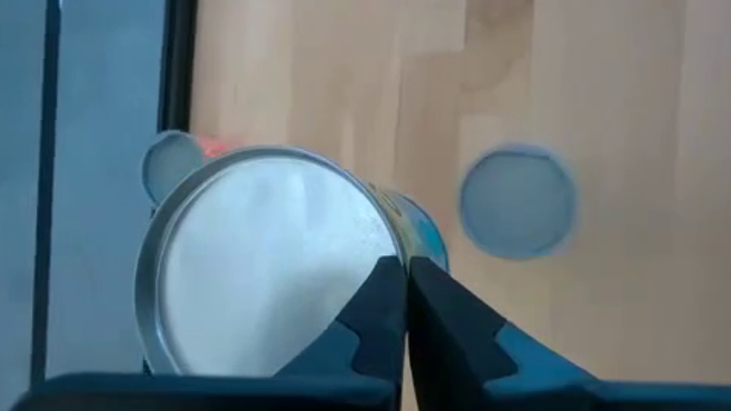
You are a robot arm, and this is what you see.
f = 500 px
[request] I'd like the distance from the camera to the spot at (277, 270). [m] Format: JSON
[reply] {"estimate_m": 0.120}
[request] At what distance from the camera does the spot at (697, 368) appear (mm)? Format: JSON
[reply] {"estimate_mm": 320}
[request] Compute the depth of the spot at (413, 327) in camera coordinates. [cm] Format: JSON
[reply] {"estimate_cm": 9.2}
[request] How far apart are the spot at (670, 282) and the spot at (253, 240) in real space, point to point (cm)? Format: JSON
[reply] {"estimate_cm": 30.5}
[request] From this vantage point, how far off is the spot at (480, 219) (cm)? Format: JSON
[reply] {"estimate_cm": 28.5}
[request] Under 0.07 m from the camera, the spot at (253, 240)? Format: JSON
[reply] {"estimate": false}
